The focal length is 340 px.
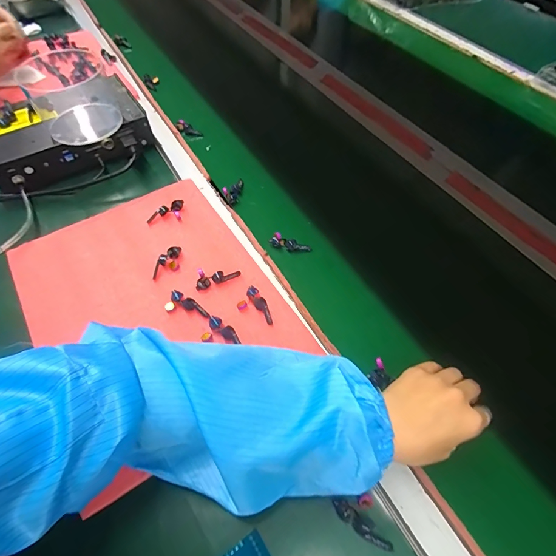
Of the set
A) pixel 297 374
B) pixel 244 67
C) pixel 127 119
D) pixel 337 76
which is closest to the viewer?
pixel 297 374

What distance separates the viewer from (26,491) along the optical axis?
0.662ft

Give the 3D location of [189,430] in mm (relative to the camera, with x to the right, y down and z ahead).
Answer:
(-66, 113, 256)

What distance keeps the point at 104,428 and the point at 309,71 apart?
30.42 inches

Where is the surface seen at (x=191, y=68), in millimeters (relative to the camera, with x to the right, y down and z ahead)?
(-300, -726, 1193)

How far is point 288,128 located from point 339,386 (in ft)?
4.146

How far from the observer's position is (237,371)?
0.279 metres

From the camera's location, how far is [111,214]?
488mm

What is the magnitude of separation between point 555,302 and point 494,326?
0.089 metres

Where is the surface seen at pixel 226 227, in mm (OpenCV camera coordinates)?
(-70, -69, 471)

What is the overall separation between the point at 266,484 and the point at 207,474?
0.057 m

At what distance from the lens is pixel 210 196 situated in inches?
20.30

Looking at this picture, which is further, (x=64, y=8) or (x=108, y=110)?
(x=64, y=8)

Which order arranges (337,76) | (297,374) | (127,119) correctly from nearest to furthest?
(297,374) < (127,119) < (337,76)

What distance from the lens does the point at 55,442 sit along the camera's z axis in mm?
214

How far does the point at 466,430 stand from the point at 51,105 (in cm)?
70.0

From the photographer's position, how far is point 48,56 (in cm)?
72.6

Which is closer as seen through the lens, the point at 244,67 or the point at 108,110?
the point at 108,110

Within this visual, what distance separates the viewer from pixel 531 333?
1.712ft

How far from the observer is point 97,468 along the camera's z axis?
0.715 ft

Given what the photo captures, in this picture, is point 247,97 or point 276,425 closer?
point 276,425

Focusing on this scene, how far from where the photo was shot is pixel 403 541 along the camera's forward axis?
29.5 cm

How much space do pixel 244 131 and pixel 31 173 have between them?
3.055ft
